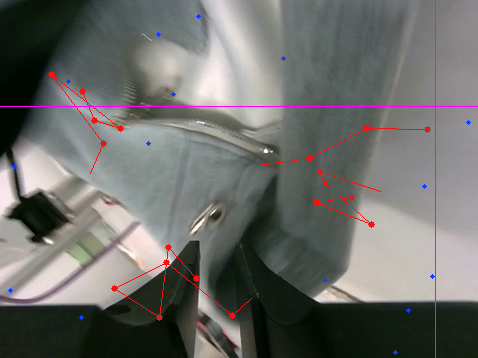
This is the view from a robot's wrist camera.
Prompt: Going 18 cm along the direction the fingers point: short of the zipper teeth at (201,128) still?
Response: no

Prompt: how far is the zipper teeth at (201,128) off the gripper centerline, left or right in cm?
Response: 1.0 cm left

